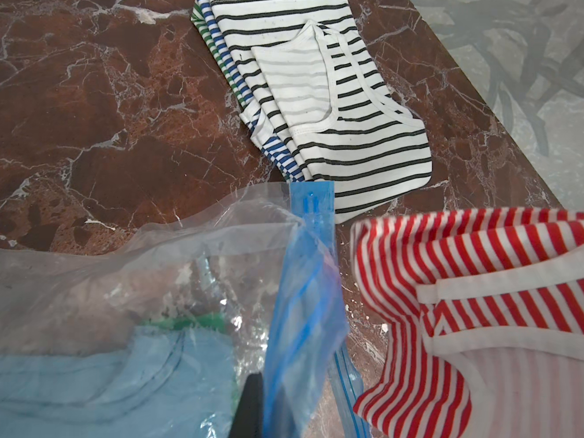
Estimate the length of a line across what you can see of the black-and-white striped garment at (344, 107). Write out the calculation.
Actual size ≈ 24.3 cm
Endpoints: (306, 23), (387, 200)
Size in pixels = √((387 − 306)² + (200 − 23)²) = 195 px
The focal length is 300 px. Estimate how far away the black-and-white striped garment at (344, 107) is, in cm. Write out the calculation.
Depth = focal length × actual size ÷ size in pixels = 300 × 24.3 ÷ 195 = 37.4 cm
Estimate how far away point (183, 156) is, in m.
0.326
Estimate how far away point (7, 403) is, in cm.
21.4
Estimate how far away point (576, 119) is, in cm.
47.8
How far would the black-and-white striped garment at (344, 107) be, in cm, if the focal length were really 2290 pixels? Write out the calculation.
Depth = focal length × actual size ÷ size in pixels = 2290 × 24.3 ÷ 195 = 285.4 cm
